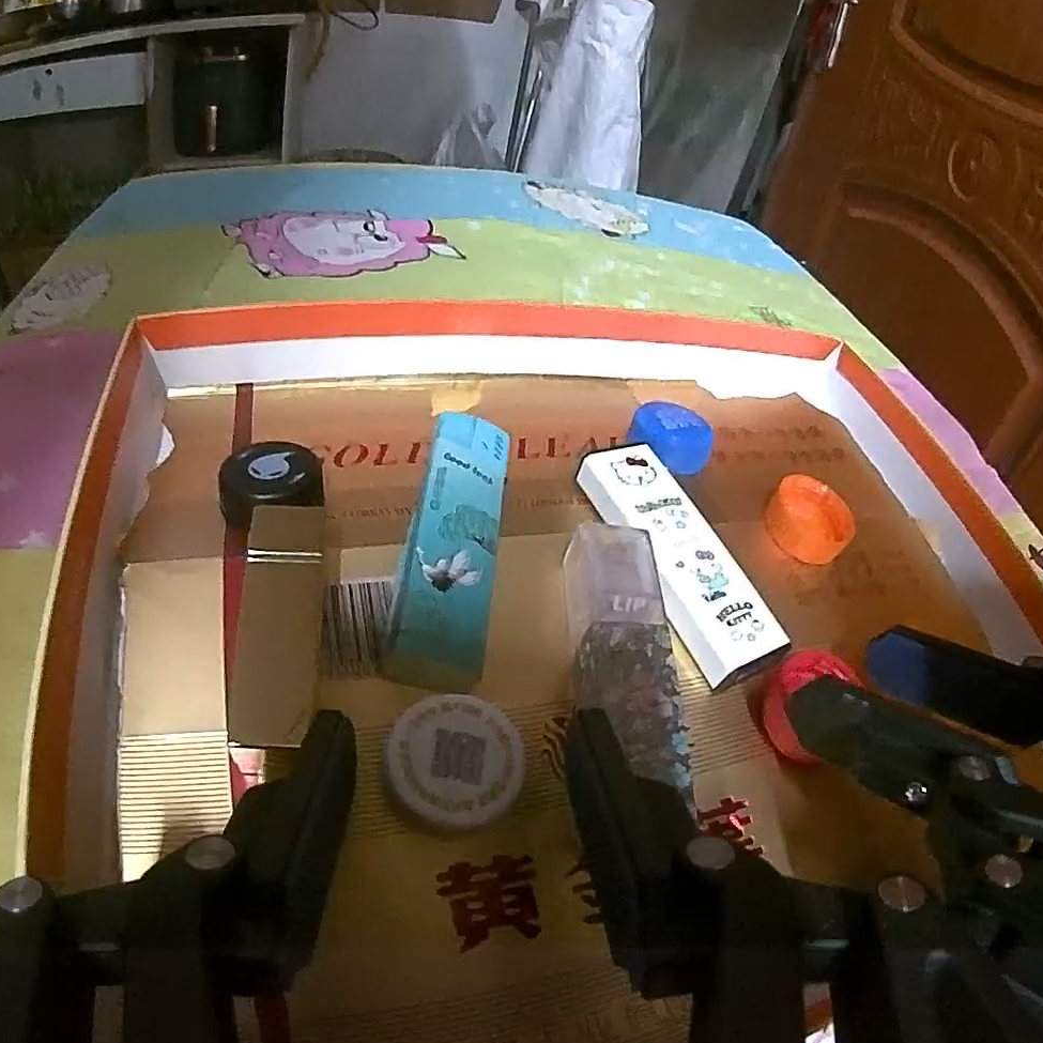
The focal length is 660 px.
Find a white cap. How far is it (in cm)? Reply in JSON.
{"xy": [457, 762], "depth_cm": 12.8}
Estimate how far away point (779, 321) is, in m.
0.347
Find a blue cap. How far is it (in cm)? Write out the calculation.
Location: (671, 435)
Edges: (634, 409), (709, 461)
Apparent span = √((709 - 634)² + (461 - 409)²) = 91 px
True span ≈ 3.2 cm
Distance from the camera = focal length · true span / apparent span = 660 · 3.2 / 91 = 23.2 cm
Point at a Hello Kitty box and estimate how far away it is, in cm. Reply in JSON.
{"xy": [681, 564], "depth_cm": 16.9}
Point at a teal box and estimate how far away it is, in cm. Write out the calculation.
Location: (451, 548)
Edges: (405, 543), (495, 559)
Apparent span = √((495 - 405)² + (559 - 543)²) = 91 px
True span ≈ 2.2 cm
Distance from the camera = focal length · true span / apparent span = 660 · 2.2 / 91 = 16.0 cm
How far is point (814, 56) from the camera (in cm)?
68.5
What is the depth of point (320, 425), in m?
0.210
